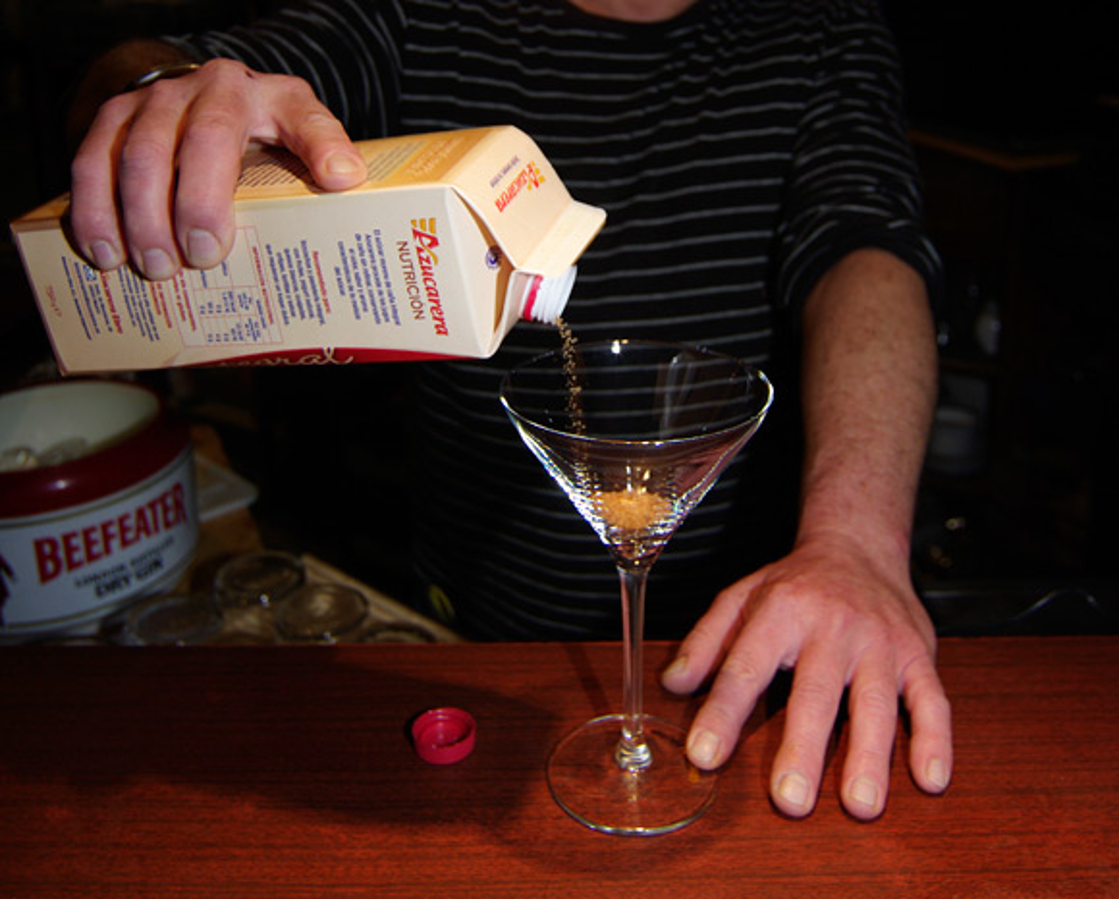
**At what distance from the camera does the martini glass @ (633, 506) appear in m? Digits only.**
0.555

**Compute the real length of the martini glass @ (633, 506). Report lengths in m. Digits only.**
0.185

